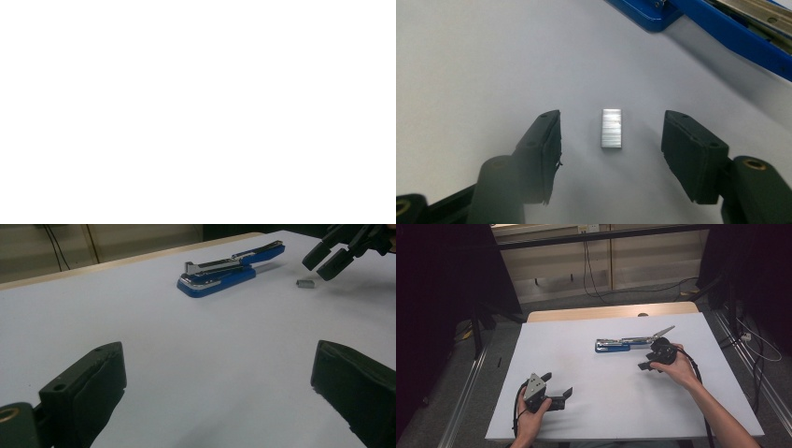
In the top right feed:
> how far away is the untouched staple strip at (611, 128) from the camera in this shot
The camera is 125 millimetres from the untouched staple strip at (611, 128).
